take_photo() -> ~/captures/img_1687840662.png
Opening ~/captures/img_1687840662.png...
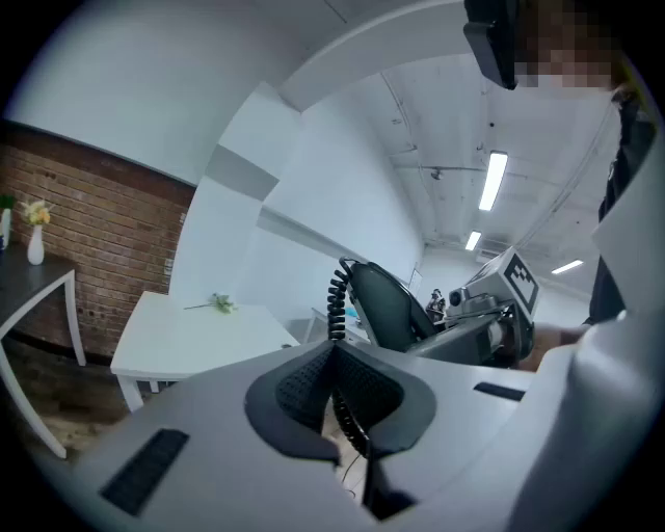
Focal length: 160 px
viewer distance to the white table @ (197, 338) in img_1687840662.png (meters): 0.50
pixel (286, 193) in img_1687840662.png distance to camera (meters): 1.08
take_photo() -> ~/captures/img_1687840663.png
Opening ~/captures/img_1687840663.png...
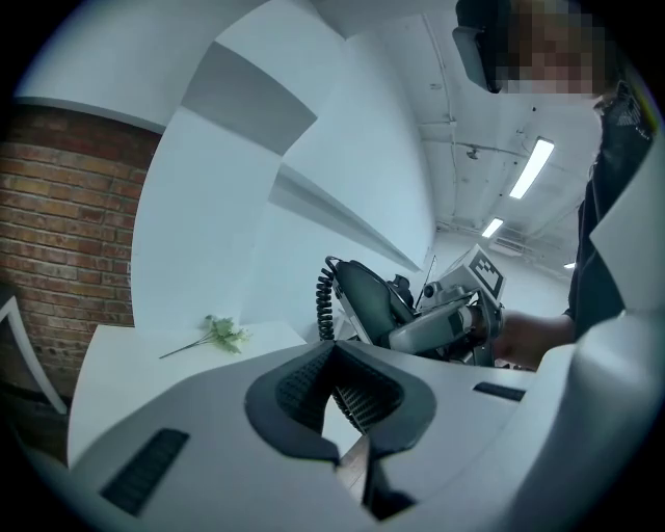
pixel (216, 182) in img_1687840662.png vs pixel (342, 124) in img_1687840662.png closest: pixel (216, 182) in img_1687840662.png
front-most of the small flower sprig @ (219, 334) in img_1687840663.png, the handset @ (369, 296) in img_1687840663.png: handset
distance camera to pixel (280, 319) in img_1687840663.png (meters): 1.03
